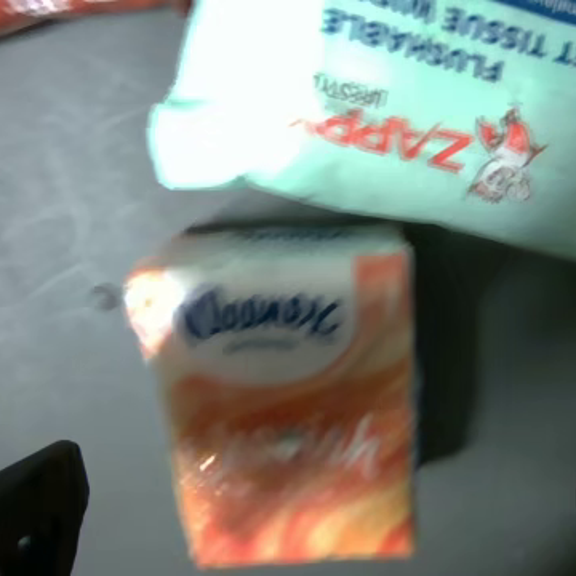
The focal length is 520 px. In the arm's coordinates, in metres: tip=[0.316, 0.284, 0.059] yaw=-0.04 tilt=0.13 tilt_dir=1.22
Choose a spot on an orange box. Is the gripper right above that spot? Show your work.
Orange box: pixel (269, 312)
Where the gripper would land: (321, 447)
Error right in the image: about -0.010 m
Error up in the image: about 0.028 m
Image right, in the arm's axes = (cos(yaw), sin(yaw)) = (cos(-0.04), sin(-0.04)) = (0.999, -0.040)
Image up, in the arm's axes = (-sin(yaw), cos(yaw)) = (0.040, 0.999)
Move = error right * image right + error up * image up = -0.010 * (0.999, -0.040) + 0.028 * (0.040, 0.999) = (-0.009, 0.028) m
Target = tip + move = (0.316, 0.284) + (-0.009, 0.028) = (0.307, 0.312) m
Distance to move = sqrt((-0.009)^2 + 0.028^2) = 0.029 m
Lined up (within 0.02 m)? 0.029 >= 0.02, so no
